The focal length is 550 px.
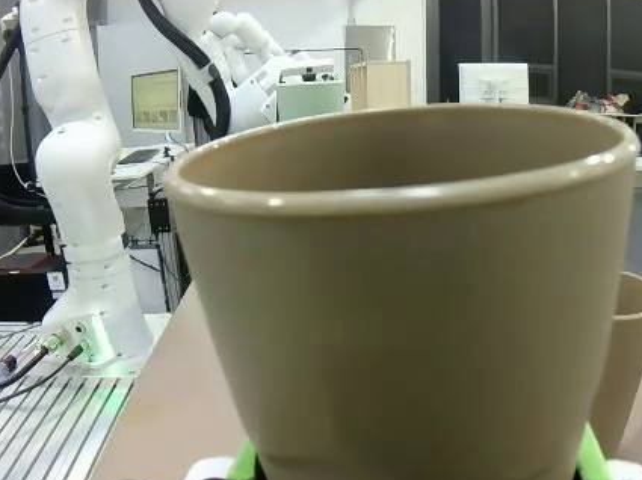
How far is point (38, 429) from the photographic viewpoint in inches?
27.00

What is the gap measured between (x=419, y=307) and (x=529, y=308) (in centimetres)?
1.3

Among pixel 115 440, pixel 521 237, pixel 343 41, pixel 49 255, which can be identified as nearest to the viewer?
pixel 521 237

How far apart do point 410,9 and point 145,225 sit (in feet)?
14.46

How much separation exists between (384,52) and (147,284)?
4.28 m

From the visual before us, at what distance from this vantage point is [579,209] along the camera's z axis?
0.06m

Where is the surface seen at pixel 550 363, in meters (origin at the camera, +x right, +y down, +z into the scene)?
(0.030, 0.016, 0.064)

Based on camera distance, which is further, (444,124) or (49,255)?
(49,255)

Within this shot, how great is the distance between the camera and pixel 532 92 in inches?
233.05

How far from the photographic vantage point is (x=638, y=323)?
28.5 centimetres

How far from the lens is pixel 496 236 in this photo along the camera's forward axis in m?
0.06

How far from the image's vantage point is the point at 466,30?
5.75 metres

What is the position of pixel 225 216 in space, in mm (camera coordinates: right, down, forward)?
(-11, -3, 62)

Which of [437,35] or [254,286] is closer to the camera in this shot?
[254,286]

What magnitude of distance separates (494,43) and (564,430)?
646.4cm

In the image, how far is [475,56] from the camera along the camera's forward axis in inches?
229.68

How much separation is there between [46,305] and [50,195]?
5.375 ft

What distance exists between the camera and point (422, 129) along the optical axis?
0.369 ft

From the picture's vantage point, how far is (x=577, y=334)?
0.213ft

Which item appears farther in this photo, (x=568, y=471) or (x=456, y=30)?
(x=456, y=30)

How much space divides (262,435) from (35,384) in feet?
2.91

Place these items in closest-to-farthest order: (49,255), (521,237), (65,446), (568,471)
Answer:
(521,237) → (568,471) → (65,446) → (49,255)

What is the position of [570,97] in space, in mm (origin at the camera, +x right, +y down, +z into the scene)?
(2979, -1747, 5895)
